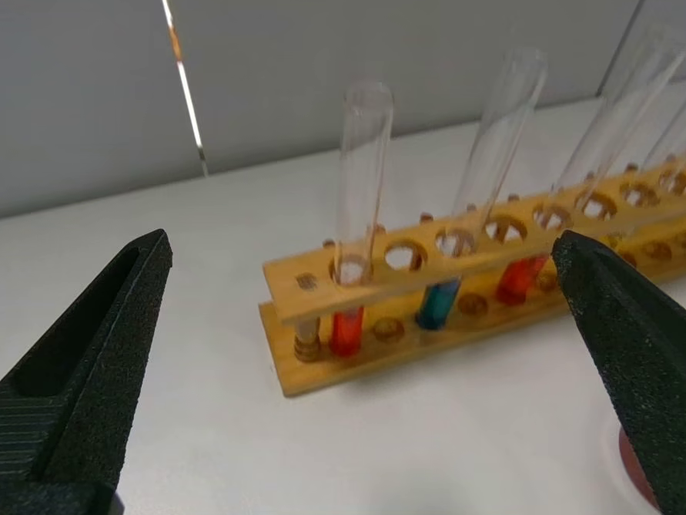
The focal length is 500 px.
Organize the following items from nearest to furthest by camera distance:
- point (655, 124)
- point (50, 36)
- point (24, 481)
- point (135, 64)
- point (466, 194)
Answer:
point (24, 481)
point (466, 194)
point (50, 36)
point (135, 64)
point (655, 124)

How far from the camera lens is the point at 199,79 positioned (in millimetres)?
380

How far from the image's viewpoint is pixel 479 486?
0.882 ft

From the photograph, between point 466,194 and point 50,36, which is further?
point 50,36

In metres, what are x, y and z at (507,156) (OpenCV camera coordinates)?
(0.070, -0.043, 0.216)

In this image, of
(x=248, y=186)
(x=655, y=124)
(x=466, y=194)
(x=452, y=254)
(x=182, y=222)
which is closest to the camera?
(x=466, y=194)

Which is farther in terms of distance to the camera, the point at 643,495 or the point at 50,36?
the point at 50,36

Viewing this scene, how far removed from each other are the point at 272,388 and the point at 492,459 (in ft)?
0.436

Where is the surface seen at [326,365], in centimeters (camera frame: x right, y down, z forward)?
(-1.0, 6.5, 30.0)

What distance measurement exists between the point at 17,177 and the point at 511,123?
371 mm

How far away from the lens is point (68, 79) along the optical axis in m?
0.344

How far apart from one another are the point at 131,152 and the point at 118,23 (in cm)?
10.4

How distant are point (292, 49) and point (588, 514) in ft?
1.196

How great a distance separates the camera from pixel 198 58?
369mm

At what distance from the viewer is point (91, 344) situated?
8.6 cm

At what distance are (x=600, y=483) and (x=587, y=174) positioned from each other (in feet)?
0.541

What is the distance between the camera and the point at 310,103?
42.7 cm

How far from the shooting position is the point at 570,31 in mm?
458

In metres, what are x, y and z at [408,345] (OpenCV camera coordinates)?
(0.040, 0.054, 0.311)

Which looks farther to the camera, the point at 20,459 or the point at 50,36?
the point at 50,36

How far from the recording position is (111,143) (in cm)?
39.1

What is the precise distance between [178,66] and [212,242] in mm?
134

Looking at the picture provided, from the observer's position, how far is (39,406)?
72 millimetres
